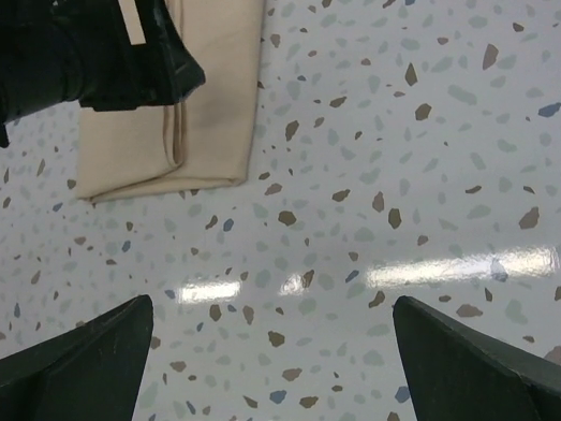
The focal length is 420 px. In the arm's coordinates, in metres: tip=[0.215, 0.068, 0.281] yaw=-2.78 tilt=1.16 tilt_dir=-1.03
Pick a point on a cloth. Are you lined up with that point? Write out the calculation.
Cloth: pixel (188, 146)
Where the gripper would land, going straight down: (387, 340)
Gap right in the image ≈ -0.216 m
Gap up in the image ≈ 0.230 m
Image right, in the arm's axes = (cos(yaw), sin(yaw)) = (cos(-2.78), sin(-2.78)) = (-0.935, -0.354)
Image up, in the arm's axes = (-sin(yaw), cos(yaw)) = (0.354, -0.935)
Move = gap right × image right + gap up × image up = -0.216 × (-0.935, -0.354) + 0.230 × (0.354, -0.935) = (0.283, -0.139) m
Target = tip + move = (0.215, 0.068) + (0.283, -0.139) = (0.498, -0.071) m
Length of the move = √(0.283² + (-0.139)²) = 0.315 m
Lined up (within 0.02 m)? 0.315 ≥ 0.02, so no
